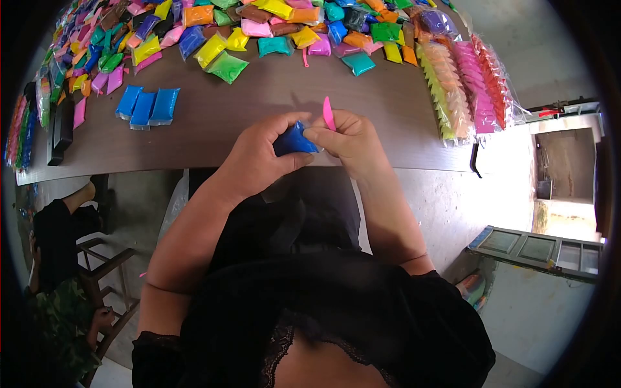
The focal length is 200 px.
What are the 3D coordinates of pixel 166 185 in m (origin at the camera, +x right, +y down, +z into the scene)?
(-0.722, -0.011, 0.832)

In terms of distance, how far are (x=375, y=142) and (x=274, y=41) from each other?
27.7 cm

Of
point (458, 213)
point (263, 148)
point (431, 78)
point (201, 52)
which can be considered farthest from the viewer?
point (458, 213)

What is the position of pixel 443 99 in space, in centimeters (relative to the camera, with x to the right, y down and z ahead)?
(34.1, -22.1, 37.7)

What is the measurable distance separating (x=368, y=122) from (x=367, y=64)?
216 mm

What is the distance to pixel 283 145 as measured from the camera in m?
0.252

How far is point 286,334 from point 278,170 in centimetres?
18.1

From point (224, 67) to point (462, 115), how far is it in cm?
51.6

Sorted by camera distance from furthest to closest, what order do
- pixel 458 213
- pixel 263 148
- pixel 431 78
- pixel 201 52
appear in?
pixel 458 213 → pixel 431 78 → pixel 201 52 → pixel 263 148

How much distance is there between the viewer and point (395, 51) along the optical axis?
36.4cm

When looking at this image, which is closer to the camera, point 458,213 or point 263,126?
point 263,126

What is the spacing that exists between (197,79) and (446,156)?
1.956 feet

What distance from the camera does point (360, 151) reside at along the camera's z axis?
0.236 m

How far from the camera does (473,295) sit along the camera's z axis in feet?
3.888

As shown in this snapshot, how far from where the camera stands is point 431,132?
41.0cm

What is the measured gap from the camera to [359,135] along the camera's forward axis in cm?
23.3

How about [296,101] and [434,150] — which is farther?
[434,150]

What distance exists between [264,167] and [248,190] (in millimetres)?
33

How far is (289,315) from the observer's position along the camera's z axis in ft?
0.527

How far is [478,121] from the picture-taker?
1.135ft

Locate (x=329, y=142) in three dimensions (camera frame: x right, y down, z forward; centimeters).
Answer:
(2.6, -5.4, 23.5)

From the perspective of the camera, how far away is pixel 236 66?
0.942ft

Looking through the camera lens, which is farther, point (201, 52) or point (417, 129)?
point (417, 129)
